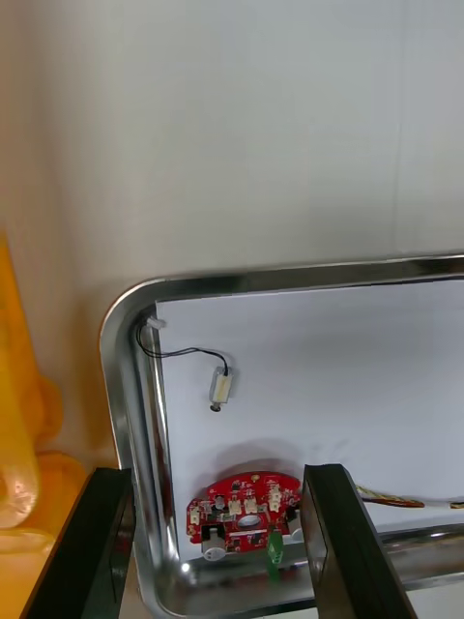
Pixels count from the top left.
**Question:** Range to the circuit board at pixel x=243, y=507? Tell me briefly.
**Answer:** That's 26.4 cm.

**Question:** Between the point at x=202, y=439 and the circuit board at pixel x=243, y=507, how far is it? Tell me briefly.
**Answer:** That's roughly 5.7 cm.

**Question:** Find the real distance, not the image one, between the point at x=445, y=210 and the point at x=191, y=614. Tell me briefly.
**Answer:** The distance is about 32.5 cm.

